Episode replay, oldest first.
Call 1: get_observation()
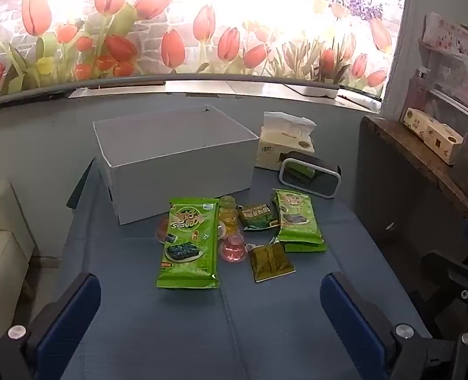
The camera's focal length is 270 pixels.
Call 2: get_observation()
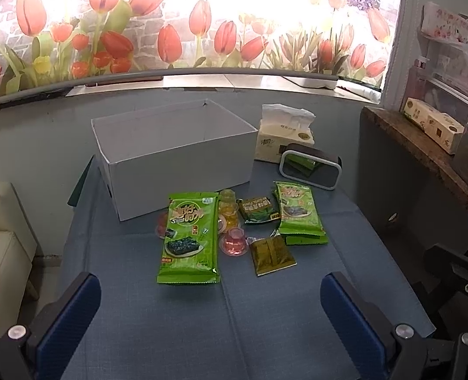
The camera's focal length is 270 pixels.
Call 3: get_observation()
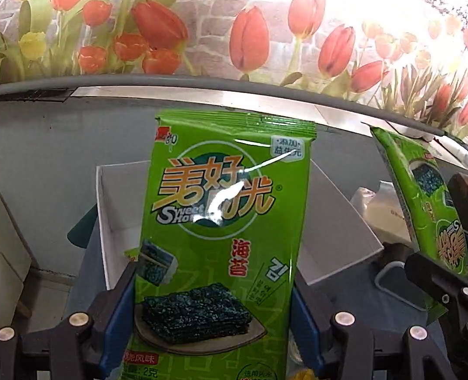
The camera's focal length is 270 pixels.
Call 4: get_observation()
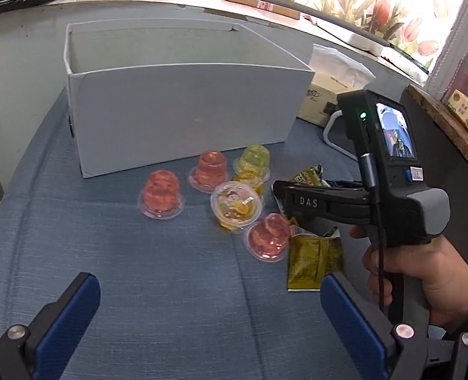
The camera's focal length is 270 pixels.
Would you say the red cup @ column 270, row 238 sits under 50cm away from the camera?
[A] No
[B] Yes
B
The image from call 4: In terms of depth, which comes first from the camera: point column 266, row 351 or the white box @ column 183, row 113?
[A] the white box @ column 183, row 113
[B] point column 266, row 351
B
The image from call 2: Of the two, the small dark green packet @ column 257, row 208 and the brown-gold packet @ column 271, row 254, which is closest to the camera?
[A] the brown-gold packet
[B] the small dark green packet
A
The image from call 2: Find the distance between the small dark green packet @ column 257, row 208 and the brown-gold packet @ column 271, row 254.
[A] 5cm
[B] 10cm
B
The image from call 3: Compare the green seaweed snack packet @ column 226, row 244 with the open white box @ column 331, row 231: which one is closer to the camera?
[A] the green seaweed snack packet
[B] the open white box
A
